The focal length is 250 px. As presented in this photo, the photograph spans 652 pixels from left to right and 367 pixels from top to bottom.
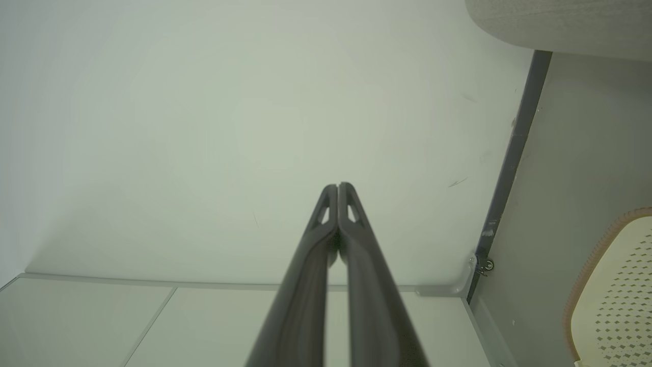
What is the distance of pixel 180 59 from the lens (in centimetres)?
65.8

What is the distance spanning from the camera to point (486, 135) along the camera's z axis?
0.730 m

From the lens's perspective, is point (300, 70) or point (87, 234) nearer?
point (300, 70)

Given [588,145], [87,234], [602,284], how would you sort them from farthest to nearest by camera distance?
[87,234]
[588,145]
[602,284]

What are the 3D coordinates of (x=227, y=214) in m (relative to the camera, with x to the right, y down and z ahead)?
(-0.348, 0.120, 0.908)

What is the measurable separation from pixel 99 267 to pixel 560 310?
1664mm

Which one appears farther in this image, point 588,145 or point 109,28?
point 109,28

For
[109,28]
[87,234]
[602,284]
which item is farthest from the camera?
[87,234]

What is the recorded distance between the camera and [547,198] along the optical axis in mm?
650

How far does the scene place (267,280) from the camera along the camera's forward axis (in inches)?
42.02

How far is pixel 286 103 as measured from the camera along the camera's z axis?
0.709 m

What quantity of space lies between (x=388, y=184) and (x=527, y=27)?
22.91 inches

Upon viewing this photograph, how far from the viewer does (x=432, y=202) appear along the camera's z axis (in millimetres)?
851

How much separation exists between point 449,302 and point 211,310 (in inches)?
36.35

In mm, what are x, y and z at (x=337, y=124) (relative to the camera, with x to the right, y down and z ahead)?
(38, -166, 732)

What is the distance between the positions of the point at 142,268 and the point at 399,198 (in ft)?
3.629

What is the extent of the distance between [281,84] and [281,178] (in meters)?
0.293

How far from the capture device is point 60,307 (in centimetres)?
96.6

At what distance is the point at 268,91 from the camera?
2.278 ft

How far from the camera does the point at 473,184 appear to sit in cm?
81.0

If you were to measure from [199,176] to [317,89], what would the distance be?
1.573 feet

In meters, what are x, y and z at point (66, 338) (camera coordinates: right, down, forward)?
(-0.930, 0.568, 0.853)

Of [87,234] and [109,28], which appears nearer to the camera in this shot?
[109,28]
